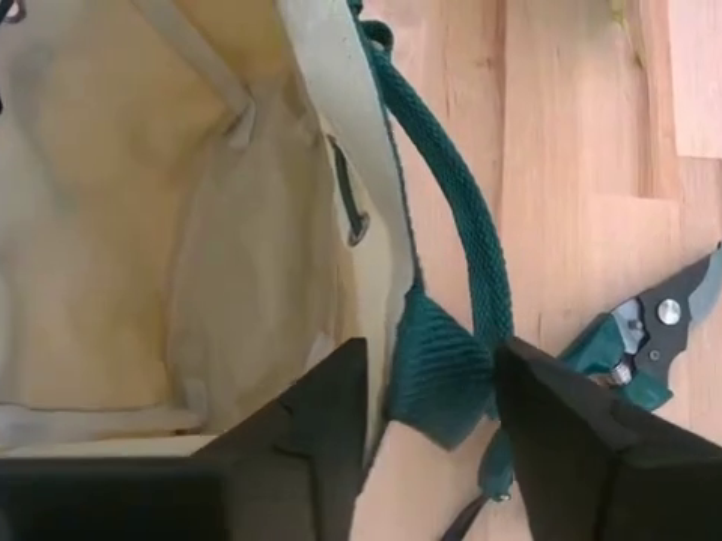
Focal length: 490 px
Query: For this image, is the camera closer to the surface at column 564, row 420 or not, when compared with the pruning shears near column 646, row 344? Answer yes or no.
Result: Yes
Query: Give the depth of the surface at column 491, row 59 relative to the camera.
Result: 271 millimeters
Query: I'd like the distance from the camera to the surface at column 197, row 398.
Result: 232 millimeters
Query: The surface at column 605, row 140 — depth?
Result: 256 millimeters
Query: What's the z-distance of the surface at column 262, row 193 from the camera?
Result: 252 millimeters
